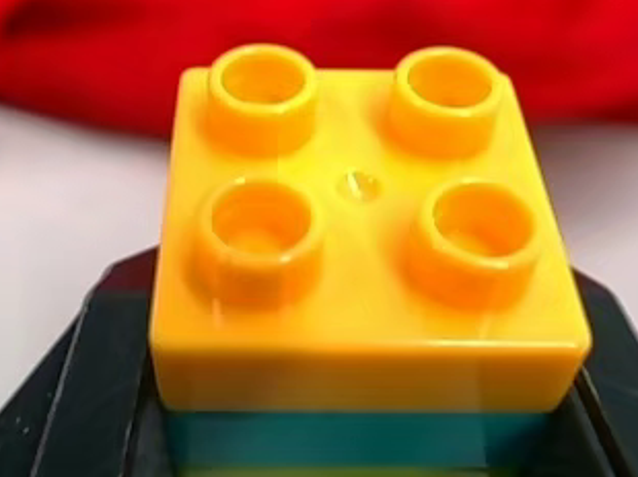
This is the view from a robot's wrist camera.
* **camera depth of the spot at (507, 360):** 6 centimetres
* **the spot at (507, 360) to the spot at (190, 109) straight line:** 4 centimetres
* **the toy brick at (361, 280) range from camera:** 6 centimetres
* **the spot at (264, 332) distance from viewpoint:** 6 centimetres
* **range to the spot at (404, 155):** 7 centimetres
